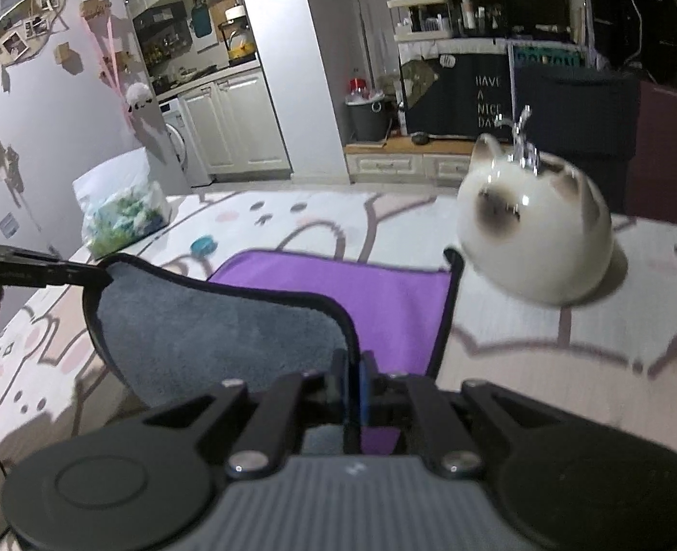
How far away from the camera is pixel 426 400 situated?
8.1cm

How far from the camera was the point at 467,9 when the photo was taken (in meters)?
1.361

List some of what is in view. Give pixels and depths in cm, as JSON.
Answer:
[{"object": "grey underside", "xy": [211, 334], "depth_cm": 19.8}]

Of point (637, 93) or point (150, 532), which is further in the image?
point (637, 93)

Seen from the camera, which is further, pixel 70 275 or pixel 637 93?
pixel 637 93

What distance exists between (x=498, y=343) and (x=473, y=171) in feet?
0.557

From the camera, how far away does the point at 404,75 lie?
175.2 centimetres

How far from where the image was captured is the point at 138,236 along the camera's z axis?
586 mm

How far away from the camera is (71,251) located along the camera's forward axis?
88.2 cm

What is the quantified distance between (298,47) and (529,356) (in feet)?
6.900

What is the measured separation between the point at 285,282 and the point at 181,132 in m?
2.854

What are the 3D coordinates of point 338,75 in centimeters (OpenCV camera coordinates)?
(-1.2, -121.7, 194.5)

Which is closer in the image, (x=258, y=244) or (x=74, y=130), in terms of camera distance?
(x=258, y=244)

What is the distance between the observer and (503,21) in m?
1.349

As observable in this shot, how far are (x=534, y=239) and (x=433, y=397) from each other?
9.08 inches

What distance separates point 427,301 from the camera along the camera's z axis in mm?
322

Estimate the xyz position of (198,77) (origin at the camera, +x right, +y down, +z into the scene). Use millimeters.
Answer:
(-1133, -1567, 2383)

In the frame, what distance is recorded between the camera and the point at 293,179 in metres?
2.488
